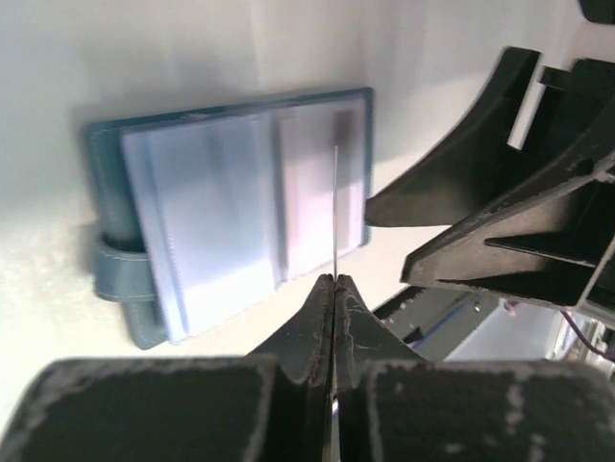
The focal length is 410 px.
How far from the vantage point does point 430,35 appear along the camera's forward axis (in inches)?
10.57

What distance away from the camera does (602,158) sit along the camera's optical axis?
0.148m

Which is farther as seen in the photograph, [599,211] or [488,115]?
[488,115]

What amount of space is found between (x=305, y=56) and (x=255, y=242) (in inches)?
3.79

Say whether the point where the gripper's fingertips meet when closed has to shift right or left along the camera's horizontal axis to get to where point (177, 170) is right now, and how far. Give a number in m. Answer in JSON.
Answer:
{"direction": "left", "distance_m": 0.062}

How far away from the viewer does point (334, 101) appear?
22.2cm

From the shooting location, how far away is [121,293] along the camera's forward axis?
0.556 ft

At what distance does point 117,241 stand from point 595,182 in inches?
7.77

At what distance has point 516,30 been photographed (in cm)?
34.4

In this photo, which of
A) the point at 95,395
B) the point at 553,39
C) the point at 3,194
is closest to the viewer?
the point at 95,395

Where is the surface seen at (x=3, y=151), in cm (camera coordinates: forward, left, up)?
(14.2, 9.9, 2.6)

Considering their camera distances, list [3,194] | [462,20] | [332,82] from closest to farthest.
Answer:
[3,194], [332,82], [462,20]

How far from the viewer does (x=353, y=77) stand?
23.4 centimetres

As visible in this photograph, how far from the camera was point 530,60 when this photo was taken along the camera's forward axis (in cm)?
20.0

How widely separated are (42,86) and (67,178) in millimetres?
32

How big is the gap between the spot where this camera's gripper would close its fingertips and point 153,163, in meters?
0.084

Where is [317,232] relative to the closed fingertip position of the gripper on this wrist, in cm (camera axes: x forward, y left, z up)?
(9.3, 0.4, 1.7)

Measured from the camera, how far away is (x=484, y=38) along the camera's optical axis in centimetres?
31.4

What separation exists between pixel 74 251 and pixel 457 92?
0.909 feet

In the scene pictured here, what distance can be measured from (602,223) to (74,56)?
0.695 ft

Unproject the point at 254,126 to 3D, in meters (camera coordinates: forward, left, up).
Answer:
(0.191, 0.024, 0.048)

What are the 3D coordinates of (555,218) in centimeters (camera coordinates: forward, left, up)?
(16.9, -10.7, 0.5)

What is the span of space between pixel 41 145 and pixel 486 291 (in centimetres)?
18.1

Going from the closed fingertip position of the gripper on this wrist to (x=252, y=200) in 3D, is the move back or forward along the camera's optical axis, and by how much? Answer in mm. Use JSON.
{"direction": "forward", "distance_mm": 52}

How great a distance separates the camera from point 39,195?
152 mm

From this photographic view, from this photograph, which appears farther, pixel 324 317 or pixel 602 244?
pixel 602 244

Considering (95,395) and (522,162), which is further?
(522,162)
